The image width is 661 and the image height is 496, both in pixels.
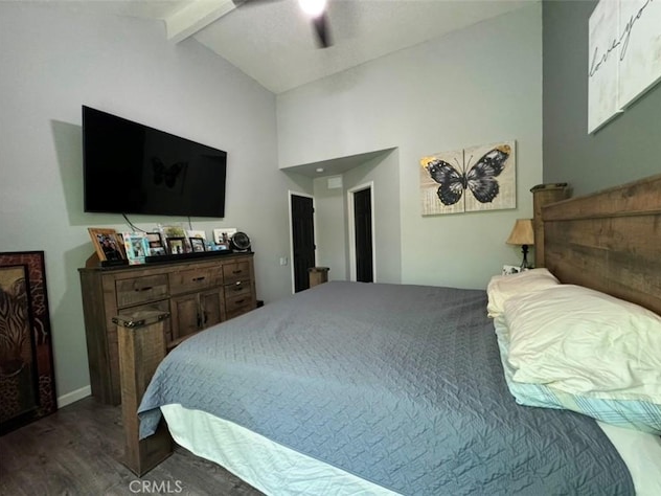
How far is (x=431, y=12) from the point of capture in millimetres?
2583

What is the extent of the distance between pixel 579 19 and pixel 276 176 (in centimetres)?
347

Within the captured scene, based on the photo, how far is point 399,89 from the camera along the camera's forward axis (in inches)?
125

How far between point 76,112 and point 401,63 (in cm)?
326

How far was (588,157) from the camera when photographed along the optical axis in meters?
1.63

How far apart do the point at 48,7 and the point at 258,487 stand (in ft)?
10.9

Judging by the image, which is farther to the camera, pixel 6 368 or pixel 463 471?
pixel 6 368

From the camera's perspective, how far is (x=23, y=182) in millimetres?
1786

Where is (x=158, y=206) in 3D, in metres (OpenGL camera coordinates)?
(-1.67, 0.40, -2.53)

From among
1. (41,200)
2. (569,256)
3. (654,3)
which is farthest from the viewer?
(41,200)

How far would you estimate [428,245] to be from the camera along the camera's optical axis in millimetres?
3147

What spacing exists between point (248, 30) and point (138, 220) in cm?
228

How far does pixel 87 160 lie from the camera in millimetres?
1993

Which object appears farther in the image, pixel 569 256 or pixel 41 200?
pixel 41 200

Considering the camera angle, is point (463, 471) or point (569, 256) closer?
point (463, 471)

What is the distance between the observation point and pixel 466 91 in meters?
2.84

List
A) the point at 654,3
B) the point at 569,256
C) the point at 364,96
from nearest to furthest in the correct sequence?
the point at 654,3 → the point at 569,256 → the point at 364,96

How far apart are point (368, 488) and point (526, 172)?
3.03 metres

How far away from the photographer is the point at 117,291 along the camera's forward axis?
1899mm

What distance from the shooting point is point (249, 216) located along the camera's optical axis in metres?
3.63

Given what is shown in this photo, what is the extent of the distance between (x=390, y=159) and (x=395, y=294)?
2020mm

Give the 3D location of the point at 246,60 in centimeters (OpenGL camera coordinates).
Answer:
(-106, 236, -327)

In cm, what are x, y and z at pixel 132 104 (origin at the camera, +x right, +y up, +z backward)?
(-181, 131, -238)
